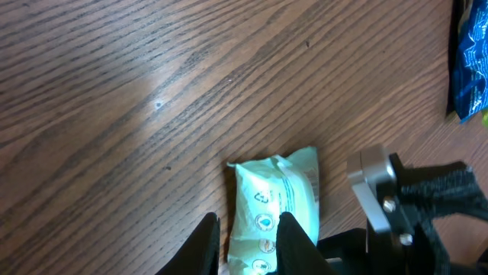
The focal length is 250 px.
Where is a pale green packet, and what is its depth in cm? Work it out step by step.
Pixel: (277, 179)
Opposite edges: (236, 211), (318, 210)
Size in the image = sqrt((318 - 236)^2 + (211 - 210)^2) = 82 px
Real size: about 6.1 cm
Depth = focal length * real size / size in the image = 250 * 6.1 / 82 = 18.6 cm
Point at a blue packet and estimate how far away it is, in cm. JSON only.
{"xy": [470, 69], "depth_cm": 27.5}
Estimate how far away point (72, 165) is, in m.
0.144
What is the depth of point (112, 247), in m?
0.161
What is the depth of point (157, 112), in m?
0.160
